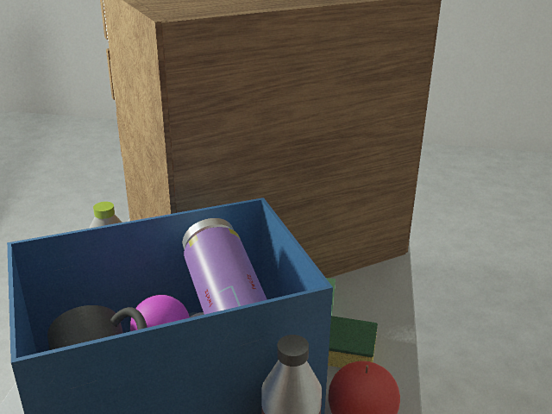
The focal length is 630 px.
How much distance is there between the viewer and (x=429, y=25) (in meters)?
0.88

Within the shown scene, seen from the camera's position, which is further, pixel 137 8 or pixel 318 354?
pixel 137 8

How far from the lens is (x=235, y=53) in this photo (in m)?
0.76

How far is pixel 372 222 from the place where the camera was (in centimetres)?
100.4

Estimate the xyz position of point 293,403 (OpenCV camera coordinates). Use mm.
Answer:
(17, 186, 597)

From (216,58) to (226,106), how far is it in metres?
0.06

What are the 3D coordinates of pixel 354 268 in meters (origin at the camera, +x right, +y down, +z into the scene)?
(0.130, 0.101, 1.033)

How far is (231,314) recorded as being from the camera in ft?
1.95

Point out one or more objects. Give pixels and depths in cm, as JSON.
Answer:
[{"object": "jar", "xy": [220, 266], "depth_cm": 66.4}, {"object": "bottle", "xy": [291, 380], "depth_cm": 59.5}]

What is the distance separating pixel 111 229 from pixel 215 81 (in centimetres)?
21.7

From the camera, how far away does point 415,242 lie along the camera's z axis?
90.97 inches

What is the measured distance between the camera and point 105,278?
0.75 m

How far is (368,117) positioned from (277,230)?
259mm

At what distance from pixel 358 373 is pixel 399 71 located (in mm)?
429

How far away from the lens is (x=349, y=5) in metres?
0.81

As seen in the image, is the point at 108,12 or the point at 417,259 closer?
the point at 108,12

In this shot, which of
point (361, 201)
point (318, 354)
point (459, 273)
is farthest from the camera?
point (459, 273)

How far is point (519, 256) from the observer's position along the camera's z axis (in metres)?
2.24
